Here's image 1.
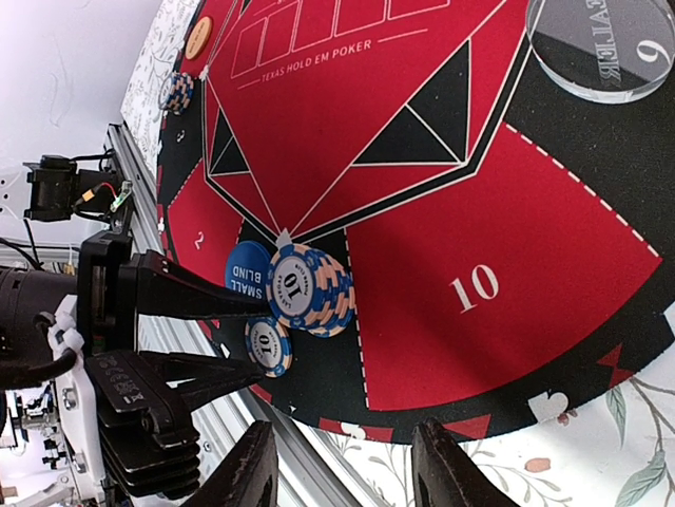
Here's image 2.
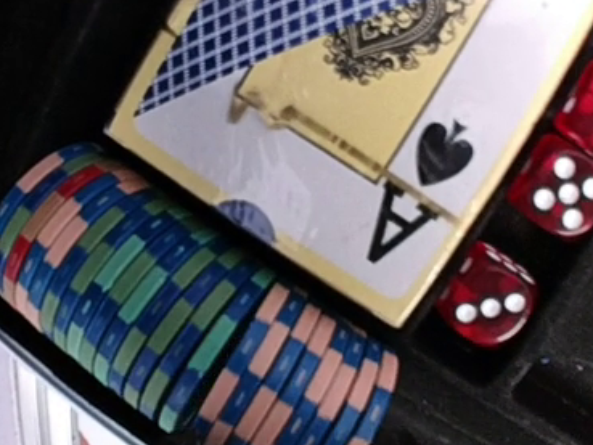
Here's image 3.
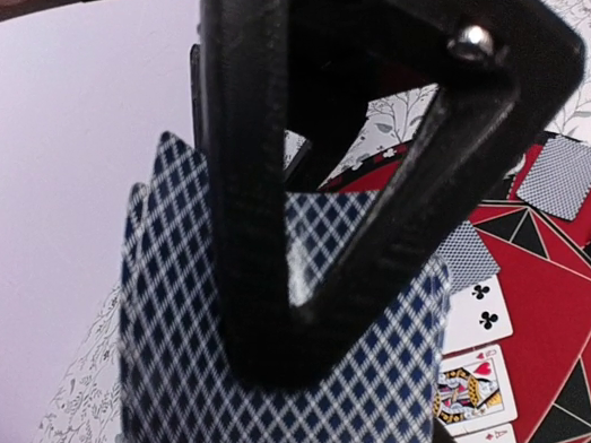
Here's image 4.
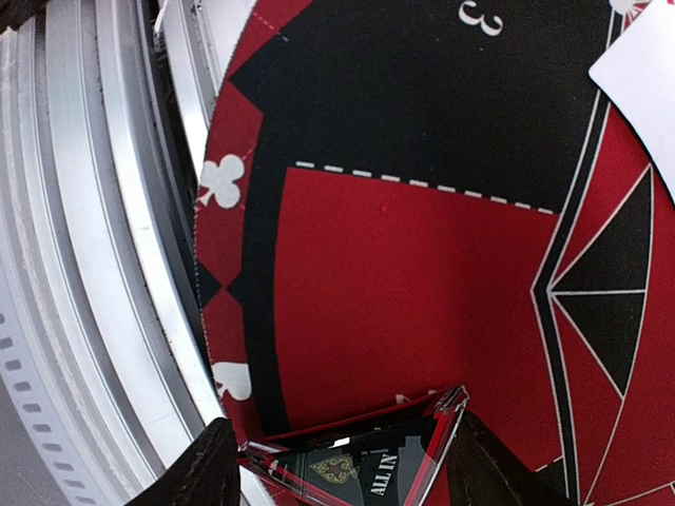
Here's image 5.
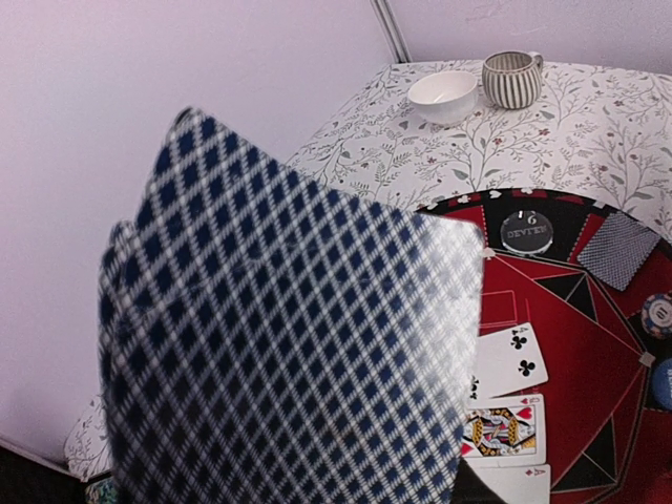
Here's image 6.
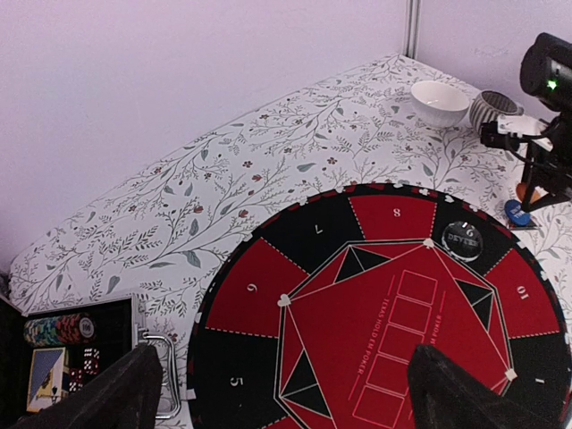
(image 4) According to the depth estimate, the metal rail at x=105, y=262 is 4.1in from the camera.
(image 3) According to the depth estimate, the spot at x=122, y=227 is 23.1in from the camera.
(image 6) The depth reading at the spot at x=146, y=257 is 16.1in.
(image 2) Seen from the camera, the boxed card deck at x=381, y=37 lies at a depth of 3.4in.
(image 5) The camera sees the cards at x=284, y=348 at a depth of 2.1in.
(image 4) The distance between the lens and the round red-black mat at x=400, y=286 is 3.8in.
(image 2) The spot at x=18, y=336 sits 4.4in from the camera.
